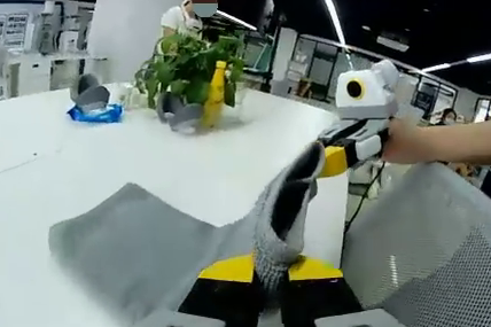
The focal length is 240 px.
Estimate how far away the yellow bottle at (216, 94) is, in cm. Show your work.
Real span ~ 20.4 cm
Opposite edges: (208, 126), (225, 63)
Span in the image = sqrt((225 - 208)**2 + (126 - 63)**2) = 65 px
Depth = focal length * real span / span in the image = 240 * 20.4 / 65 = 75.3 cm
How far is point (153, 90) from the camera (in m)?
0.68
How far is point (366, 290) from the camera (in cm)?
25.5
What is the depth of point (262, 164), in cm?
58.5
